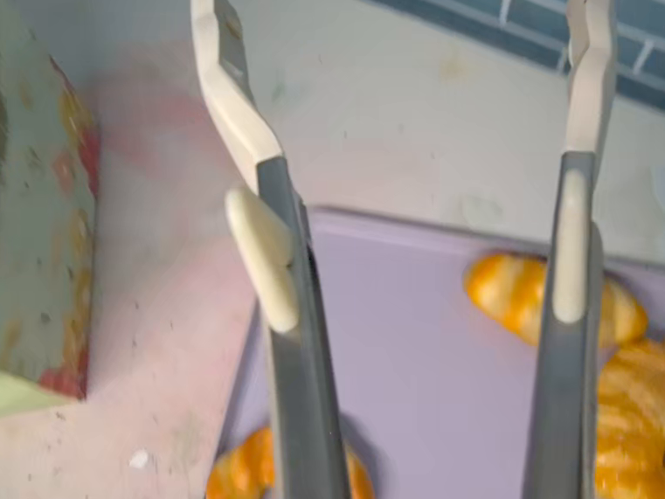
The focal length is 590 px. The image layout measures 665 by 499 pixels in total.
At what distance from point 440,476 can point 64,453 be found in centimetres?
24.6

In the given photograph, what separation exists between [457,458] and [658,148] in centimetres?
30.1

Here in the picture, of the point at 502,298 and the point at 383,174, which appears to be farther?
the point at 383,174

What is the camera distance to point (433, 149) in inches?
19.08

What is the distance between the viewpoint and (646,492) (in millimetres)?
335

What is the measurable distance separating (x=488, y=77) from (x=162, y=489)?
390mm

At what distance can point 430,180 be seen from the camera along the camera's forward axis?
0.47m

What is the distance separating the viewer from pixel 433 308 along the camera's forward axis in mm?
431

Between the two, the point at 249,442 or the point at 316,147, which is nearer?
the point at 249,442

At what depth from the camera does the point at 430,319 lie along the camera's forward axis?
1.404 ft

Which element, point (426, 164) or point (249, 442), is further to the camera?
point (426, 164)

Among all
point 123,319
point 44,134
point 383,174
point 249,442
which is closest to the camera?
point 249,442

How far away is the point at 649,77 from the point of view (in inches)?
19.03

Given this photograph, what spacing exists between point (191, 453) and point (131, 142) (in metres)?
0.24

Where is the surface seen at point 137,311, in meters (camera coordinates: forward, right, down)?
(0.450, -0.135, 0.042)

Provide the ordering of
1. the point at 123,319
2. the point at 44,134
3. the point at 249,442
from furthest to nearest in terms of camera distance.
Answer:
the point at 123,319
the point at 44,134
the point at 249,442

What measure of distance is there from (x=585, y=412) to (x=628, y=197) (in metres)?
0.44

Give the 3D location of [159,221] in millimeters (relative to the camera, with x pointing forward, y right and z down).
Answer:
(477, -127, -19)

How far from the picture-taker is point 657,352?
373mm

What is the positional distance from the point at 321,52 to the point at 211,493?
0.34 m

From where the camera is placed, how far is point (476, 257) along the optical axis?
1.463ft

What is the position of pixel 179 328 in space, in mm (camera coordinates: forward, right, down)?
(443, -104, 53)

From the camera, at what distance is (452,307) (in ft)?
1.42
